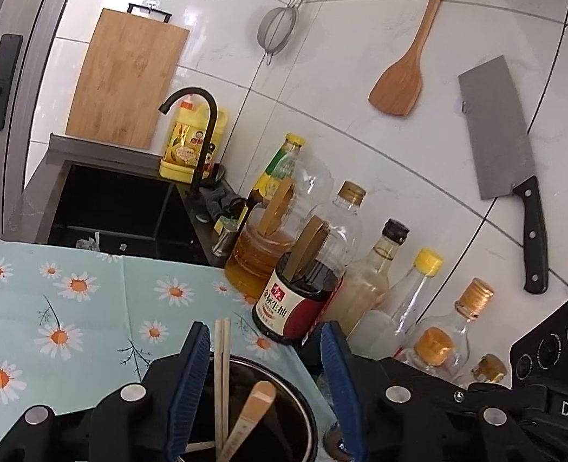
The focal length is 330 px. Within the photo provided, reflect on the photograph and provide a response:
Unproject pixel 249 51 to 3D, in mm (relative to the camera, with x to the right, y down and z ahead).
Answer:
(-97, -535, 890)

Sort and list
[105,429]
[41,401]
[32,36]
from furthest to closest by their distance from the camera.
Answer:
[32,36]
[41,401]
[105,429]

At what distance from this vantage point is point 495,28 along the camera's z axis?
341 mm

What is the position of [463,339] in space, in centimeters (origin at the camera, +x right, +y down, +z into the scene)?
(19.8, 11.6, 31.5)

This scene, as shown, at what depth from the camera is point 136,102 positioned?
807 mm

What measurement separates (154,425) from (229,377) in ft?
0.529

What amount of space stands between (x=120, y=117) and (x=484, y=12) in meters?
0.875

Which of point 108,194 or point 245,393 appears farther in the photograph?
point 108,194

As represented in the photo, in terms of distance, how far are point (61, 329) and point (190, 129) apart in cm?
68.1

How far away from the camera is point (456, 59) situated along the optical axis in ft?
1.317

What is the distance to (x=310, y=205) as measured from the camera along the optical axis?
533mm

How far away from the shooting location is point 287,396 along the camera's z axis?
0.212m

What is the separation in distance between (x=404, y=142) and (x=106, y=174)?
74.2cm

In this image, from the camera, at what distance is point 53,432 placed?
55 millimetres

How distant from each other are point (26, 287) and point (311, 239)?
40.3cm

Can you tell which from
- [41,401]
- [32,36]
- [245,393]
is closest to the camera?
[245,393]

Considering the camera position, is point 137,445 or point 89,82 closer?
point 137,445

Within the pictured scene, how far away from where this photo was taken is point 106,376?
31.2 cm

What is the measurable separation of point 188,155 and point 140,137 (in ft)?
0.498

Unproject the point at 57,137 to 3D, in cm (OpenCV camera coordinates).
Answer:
(-62.3, -27.1, 75.0)

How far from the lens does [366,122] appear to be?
0.546m

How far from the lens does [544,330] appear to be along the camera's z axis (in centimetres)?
16.6

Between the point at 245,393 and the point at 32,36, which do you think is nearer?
the point at 245,393
